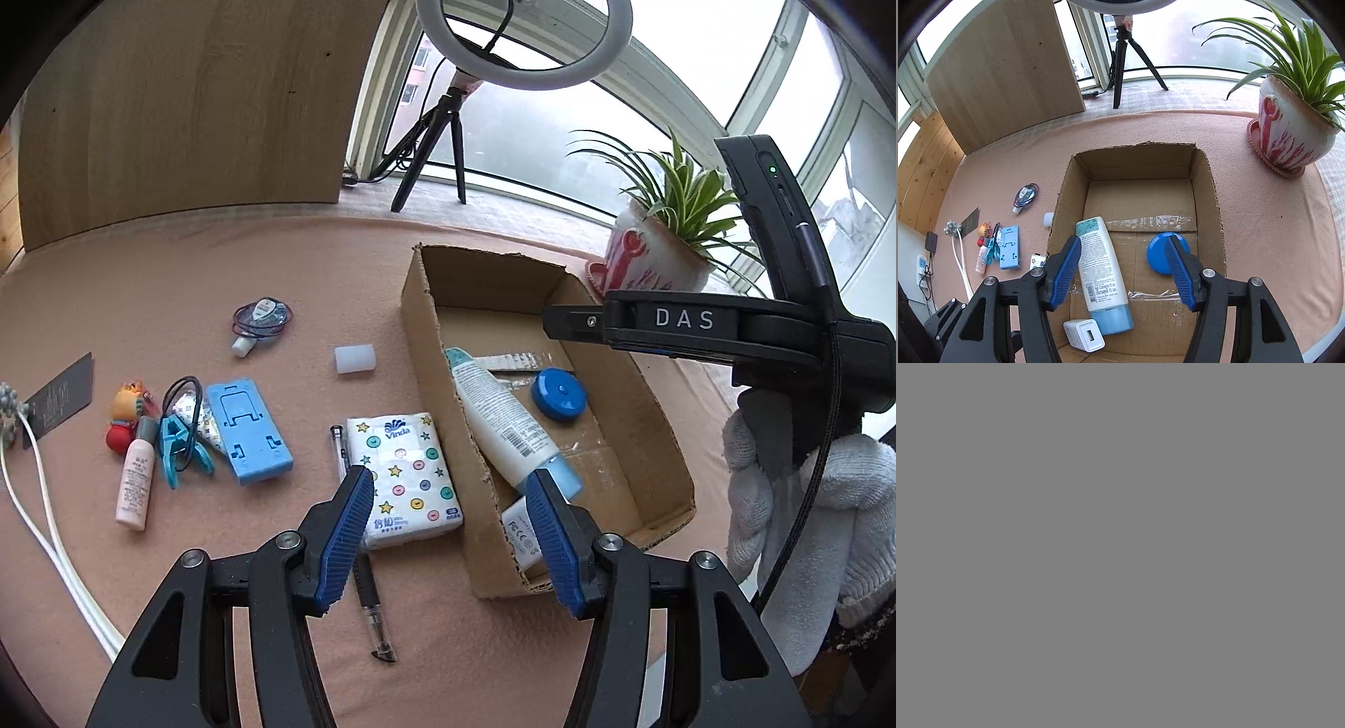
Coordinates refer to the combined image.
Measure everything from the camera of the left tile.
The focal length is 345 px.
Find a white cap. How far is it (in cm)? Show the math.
Pixel: (353, 359)
Edge pixels: (335, 361), (376, 356)
Size in the image = √((376 - 335)² + (361 - 356)²) = 41 px
Physical size ≈ 3.1 cm
Distance = focal length × physical size / size in the image = 345 × 3.1 / 41 = 26.1 cm
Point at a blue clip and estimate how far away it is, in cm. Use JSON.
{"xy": [176, 449], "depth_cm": 15.8}
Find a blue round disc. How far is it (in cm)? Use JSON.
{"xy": [559, 394], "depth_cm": 27.8}
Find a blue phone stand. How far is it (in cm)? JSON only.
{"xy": [245, 431], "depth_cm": 18.1}
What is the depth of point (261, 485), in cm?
17.8
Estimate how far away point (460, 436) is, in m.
0.18
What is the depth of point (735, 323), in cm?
8.2
